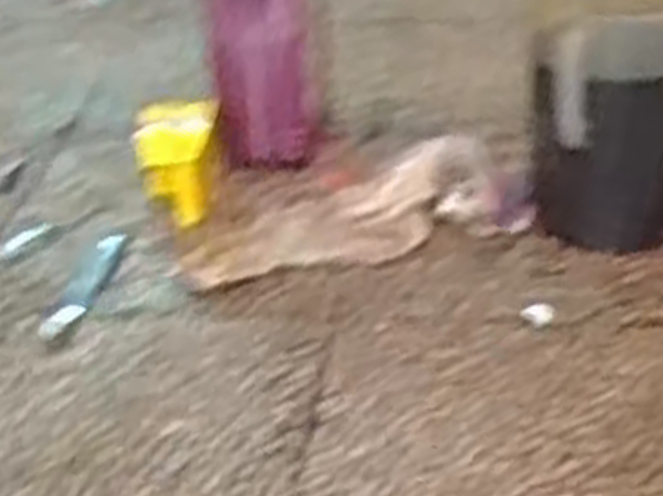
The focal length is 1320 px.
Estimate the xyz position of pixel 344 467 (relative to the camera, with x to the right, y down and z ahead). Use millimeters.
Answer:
(10, 175, 1054)

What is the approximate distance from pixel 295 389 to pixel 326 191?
1.028 ft

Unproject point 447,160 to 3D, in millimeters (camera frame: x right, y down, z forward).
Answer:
(120, -90, 1366)

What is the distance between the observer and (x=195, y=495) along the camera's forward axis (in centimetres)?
104.0

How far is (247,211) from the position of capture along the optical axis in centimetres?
139.1

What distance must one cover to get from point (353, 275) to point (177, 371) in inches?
8.36

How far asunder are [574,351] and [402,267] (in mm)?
202

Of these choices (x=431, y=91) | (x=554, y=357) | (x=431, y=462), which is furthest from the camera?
(x=431, y=91)

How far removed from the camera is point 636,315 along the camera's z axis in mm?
1207

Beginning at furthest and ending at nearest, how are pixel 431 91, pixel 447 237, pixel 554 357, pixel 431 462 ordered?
pixel 431 91 > pixel 447 237 > pixel 554 357 > pixel 431 462

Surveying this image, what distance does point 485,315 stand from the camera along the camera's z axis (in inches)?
48.16

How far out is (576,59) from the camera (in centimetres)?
116.2

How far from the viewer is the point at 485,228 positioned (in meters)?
1.343

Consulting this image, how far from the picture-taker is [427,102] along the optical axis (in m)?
1.667

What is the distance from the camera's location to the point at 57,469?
1074mm

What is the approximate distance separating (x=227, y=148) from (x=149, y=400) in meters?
0.454

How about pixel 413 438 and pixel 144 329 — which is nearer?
pixel 413 438

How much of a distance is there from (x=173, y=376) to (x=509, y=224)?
39.4cm

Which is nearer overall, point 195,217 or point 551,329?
point 551,329

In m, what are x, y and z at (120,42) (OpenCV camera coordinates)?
(-0.291, -0.284, 1.844)

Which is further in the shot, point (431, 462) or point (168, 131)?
point (168, 131)

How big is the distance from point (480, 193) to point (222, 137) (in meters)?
0.335

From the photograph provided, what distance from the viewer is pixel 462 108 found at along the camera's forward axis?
1666 mm
